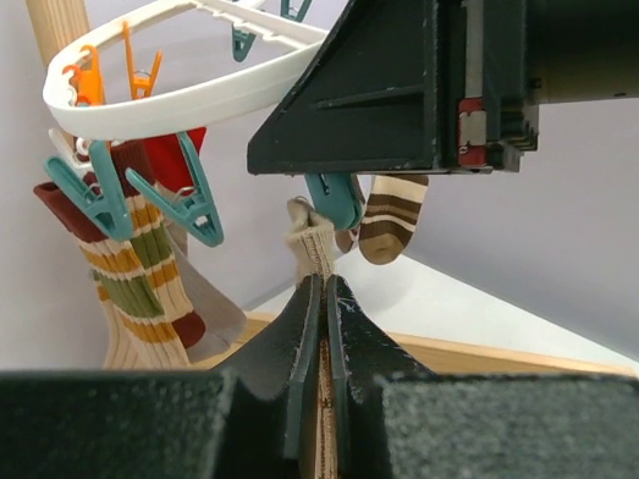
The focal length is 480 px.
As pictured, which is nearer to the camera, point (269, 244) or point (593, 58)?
point (593, 58)

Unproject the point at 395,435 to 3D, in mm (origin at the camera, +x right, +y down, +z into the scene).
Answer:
(5, 13, 32)

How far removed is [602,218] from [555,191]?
0.237 feet

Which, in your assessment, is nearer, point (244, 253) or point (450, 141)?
point (450, 141)

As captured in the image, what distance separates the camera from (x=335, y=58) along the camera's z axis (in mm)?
165

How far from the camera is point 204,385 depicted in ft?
0.112

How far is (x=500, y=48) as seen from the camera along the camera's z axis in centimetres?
12.7

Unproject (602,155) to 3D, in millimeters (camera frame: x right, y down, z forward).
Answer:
(373, -110, 615)

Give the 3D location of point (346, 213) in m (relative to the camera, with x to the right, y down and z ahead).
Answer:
(0.010, -0.010, 0.183)

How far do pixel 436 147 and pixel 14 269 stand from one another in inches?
20.80

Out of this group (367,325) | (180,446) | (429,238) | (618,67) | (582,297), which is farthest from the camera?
(429,238)

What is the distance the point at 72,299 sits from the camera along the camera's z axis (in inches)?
22.88

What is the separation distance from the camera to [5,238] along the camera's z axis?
503 mm

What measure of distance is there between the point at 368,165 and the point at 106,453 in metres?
0.138

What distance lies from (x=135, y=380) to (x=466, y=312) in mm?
718

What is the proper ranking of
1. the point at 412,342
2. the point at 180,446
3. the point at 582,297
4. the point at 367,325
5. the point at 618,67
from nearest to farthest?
the point at 180,446
the point at 367,325
the point at 618,67
the point at 412,342
the point at 582,297

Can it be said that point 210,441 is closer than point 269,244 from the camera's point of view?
Yes

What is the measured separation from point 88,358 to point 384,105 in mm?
598

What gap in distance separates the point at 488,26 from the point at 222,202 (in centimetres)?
57.6

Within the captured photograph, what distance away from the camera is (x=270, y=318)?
650 mm

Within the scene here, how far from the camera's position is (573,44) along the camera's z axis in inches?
5.05

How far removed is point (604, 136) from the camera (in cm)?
60.6

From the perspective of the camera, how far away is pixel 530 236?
2.398 feet
